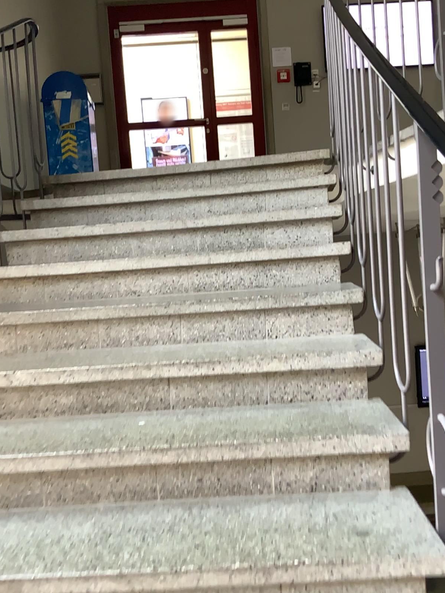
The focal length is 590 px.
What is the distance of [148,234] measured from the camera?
266 centimetres

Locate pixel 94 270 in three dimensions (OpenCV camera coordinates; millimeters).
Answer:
(-530, -109, 2465)

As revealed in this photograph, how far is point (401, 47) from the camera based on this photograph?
2631 millimetres

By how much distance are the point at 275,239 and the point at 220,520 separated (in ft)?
4.60

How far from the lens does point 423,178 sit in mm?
1301

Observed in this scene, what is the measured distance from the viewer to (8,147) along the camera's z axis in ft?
10.3

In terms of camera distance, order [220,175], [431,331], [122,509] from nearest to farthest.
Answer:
[431,331], [122,509], [220,175]

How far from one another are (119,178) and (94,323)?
122 cm

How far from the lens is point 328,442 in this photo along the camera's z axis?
153 cm

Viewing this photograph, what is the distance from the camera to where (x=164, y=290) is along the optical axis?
2.27m

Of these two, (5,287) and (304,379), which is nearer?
(304,379)

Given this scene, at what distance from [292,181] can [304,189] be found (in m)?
0.11

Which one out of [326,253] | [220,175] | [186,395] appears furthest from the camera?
[220,175]

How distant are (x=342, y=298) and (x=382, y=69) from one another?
1110 millimetres

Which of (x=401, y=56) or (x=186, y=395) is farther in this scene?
(x=401, y=56)

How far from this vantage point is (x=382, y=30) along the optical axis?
2775 millimetres

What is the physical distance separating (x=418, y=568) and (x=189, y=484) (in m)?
0.59

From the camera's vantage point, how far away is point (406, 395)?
1601mm

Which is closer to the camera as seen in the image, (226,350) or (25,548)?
(25,548)

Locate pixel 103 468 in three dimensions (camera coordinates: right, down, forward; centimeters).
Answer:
(-32, 46, 158)

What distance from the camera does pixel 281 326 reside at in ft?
6.71

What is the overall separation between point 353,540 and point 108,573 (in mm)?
535

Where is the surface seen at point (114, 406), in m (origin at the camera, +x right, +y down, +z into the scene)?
(-0.34, 0.34, 1.84)
